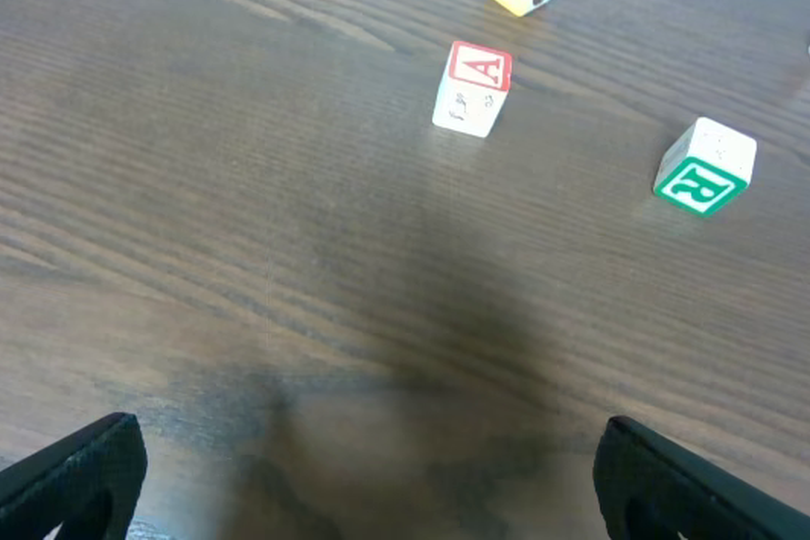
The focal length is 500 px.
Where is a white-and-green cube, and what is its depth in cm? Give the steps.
Position in the image: (708, 160)
Opposite edges: (686, 209), (727, 127)
Apparent size = sqrt((727 - 686)**2 + (209 - 127)**2) = 92 px
Actual size ~ 4.2 cm
Depth = focal length * actual size / apparent size = 500 * 4.2 / 92 = 22.8 cm
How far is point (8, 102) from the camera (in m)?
0.227
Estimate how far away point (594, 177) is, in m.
0.253
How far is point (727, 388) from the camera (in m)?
0.205
